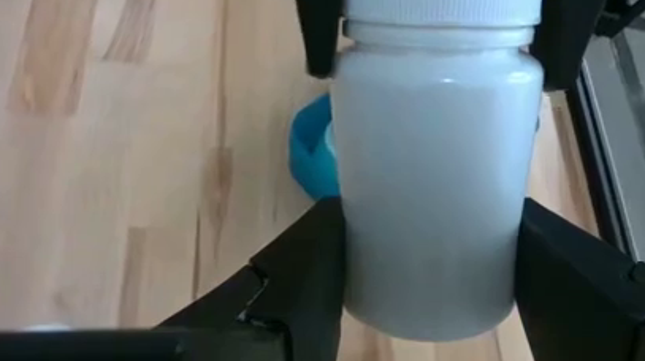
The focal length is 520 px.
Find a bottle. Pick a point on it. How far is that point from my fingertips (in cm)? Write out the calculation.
Where the fingertips would meet: pixel (438, 225), depth ≈ 10.9 cm
Bottle: pixel (439, 76), depth ≈ 7.8 cm
Ahead = object depth − fingertip depth = 7.8 − 10.9 = -3.1 cm
Right of the fingertips ≈ -0.3 cm
Down from the fingertips ≈ -2.8 cm
Distance = √(ahead² + right² + down²) = √((-3.1)² + (-0.3)² + (-2.8)²) = 4.2 cm
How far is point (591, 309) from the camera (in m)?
0.07
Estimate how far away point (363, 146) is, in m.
0.09
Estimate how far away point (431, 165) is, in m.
0.08
